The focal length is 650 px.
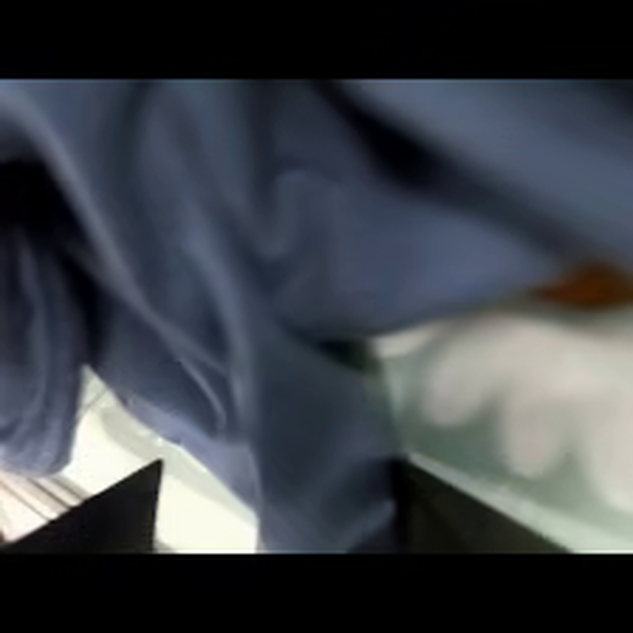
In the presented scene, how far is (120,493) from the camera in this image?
16.3cm

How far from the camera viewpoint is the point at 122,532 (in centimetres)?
15.3

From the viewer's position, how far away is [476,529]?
14.2 cm

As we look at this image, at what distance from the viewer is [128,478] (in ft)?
0.572

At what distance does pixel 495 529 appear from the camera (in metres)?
0.140

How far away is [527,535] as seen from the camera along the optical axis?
141 mm

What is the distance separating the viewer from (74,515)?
14.8 centimetres
